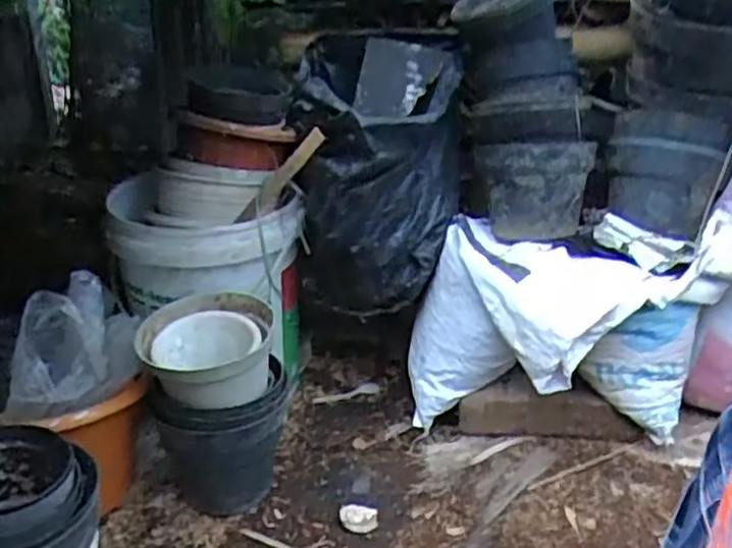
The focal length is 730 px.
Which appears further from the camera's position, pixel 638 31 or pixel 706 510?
pixel 638 31

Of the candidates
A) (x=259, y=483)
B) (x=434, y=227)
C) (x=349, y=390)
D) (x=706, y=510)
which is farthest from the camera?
(x=349, y=390)

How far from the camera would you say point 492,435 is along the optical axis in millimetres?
1146

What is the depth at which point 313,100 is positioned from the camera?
1.12 meters

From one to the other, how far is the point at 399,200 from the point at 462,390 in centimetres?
31.0

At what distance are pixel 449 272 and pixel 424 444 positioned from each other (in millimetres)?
272

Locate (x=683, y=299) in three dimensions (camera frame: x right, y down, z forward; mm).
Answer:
(447, 37, 1031)

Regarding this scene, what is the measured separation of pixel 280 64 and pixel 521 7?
15.15 inches

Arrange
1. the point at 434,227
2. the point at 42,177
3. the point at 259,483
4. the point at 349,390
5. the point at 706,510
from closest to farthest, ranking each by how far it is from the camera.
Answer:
1. the point at 706,510
2. the point at 259,483
3. the point at 434,227
4. the point at 349,390
5. the point at 42,177

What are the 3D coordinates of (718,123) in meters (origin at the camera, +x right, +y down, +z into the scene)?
(0.517, -0.221, 1.074)

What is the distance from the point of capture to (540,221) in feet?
3.58

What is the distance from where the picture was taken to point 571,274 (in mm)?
1018

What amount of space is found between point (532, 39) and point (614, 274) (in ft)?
1.21

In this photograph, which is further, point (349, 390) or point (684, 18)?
point (349, 390)

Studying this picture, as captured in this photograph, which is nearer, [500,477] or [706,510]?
[706,510]

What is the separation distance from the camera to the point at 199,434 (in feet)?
2.98

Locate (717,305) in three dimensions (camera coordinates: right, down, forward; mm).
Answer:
(505, 45, 1054)

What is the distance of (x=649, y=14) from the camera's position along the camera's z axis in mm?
1082

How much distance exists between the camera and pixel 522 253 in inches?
42.29

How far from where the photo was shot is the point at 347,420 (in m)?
1.23

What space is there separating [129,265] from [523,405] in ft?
2.02

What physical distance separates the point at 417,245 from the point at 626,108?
387mm

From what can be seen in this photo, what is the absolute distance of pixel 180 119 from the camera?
100.4cm
